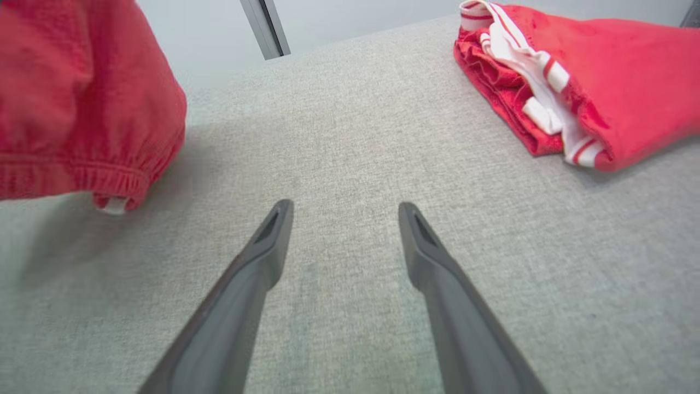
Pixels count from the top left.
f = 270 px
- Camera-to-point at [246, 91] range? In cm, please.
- 27.7 cm
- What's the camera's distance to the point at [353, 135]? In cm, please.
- 18.8 cm
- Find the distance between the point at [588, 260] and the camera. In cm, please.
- 11.1 cm
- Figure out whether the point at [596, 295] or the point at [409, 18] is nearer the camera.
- the point at [596, 295]
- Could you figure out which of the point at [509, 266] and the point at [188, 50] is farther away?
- the point at [188, 50]
